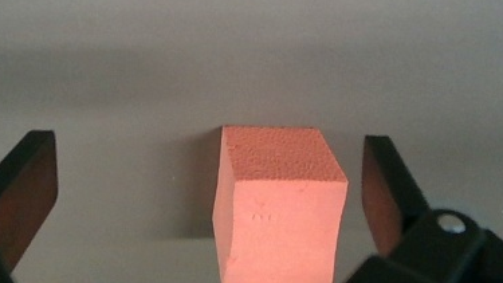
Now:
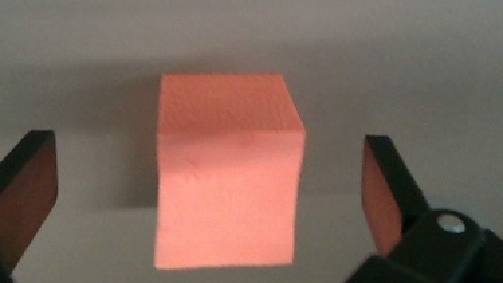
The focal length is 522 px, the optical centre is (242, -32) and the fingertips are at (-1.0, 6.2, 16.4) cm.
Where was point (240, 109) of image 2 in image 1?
[294, 160]
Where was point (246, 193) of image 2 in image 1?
[299, 231]
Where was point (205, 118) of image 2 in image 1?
[267, 168]
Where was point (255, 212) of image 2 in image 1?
[305, 246]
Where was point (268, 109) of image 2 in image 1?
[316, 161]
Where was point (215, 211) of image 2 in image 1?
[275, 244]
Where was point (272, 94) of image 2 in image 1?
[316, 148]
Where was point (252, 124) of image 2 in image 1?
[305, 174]
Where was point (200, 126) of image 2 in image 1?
[264, 175]
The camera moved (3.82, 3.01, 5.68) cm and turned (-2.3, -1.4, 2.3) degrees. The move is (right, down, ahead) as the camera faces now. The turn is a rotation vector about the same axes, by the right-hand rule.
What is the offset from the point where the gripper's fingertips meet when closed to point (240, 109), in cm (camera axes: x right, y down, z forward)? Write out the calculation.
In image 1: (294, 160)
Lens distortion: small
Without the rotation = (294, 160) rotated by (2.3, 1.4, -2.3) degrees = (313, 135)
Disparity in x = 313 - 240 = 73 px
Pixels from centre = 313 - 242 = 71 px
Depth = (focal length * move right - pixels from centre * move ahead) / disparity = (522 * 3.82 - 71 * 5.68) / 73 = (1994.04 - 403.28) / 73 = 1590.76 / 73 = 21.8 cm
Right of the camera = (x - centre x) * depth / focal length = (240 - 242) * 21.8 / 522 = -0.1 cm
Down from the camera = (y - centre y) * depth / focal length = (109 - (-32)) * 21.8 / 522 = 5.9 cm
Offset = (right, down, depth) - fingertips = (-0.1, 5.9, 21.8) - (-1.0, 6.2, 16.4) = (0.9, -0.3, 5.4) cm
Between the fingers? no
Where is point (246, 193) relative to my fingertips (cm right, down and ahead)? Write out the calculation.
In image 1: (299, 231)
Lens distortion: small
Without the rotation = (299, 231) rotated by (2.3, 1.4, -2.3) degrees = (321, 203)
Disparity in x = 321 - 246 = 75 px
Pixels from centre = 321 - 242 = 79 px
Depth = (focal length * move right - pixels from centre * move ahead) / disparity = (522 * 3.82 - 79 * 5.68) / 75 = (1994.04 - 448.72) / 75 = 1545.32 / 75 = 20.6 cm
Right of the camera = (x - centre x) * depth / focal length = (246 - 242) * 20.6 / 522 = 0.2 cm
Down from the camera = (y - centre y) * depth / focal length = (193 - (-32)) * 20.6 / 522 = 8.9 cm
Offset = (right, down, depth) - fingertips = (0.2, 8.9, 20.6) - (-1.0, 6.2, 16.4) = (1.2, 2.7, 4.2) cm
Between the fingers? no
